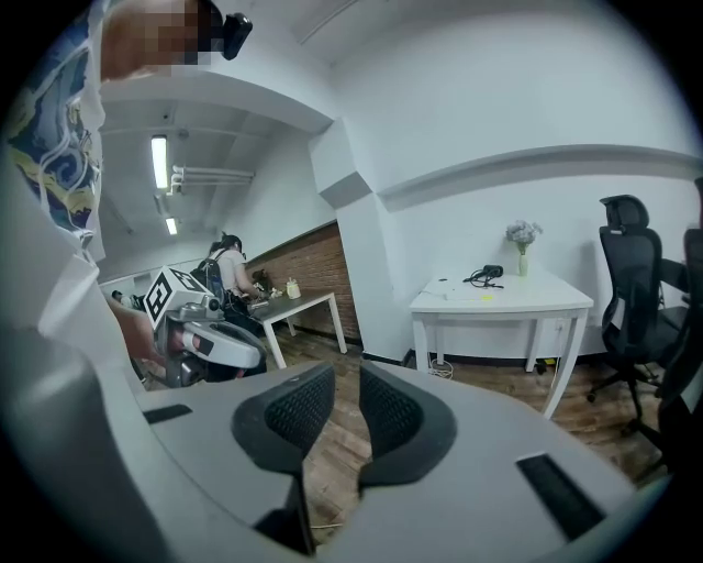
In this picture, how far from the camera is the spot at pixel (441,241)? about 4 feet
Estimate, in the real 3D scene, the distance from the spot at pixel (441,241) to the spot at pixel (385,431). about 4 feet
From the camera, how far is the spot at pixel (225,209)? about 13 feet
